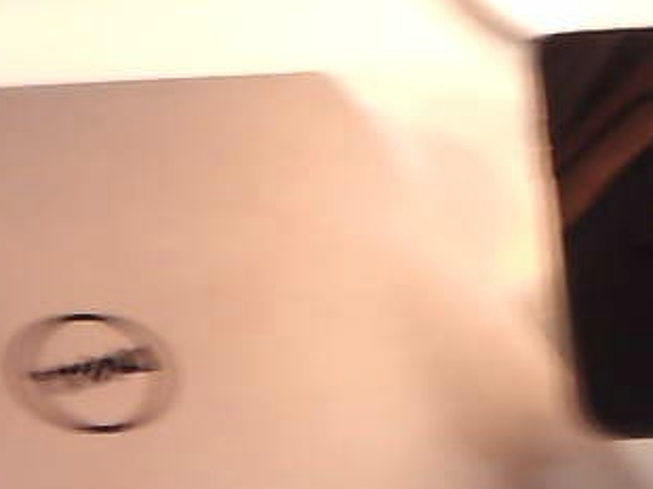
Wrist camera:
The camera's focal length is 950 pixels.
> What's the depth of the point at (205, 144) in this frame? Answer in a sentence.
From the viewpoint of this photo, the point at (205, 144) is 36.3 cm away.
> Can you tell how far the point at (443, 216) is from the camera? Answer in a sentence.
Measured from the camera, the point at (443, 216) is 39.0 cm away.
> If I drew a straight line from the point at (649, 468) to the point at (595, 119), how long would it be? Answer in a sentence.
The vector from the point at (649, 468) to the point at (595, 119) has a length of 14.4 cm.
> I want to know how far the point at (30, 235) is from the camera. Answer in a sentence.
The point at (30, 235) appears at a camera distance of 30.6 cm.
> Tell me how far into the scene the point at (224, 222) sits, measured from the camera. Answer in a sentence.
Relative to the camera, the point at (224, 222) sits at a depth of 34.0 cm.
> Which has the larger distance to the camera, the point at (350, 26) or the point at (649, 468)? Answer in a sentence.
As for the point at (350, 26) and the point at (649, 468), the farther away is the point at (350, 26).
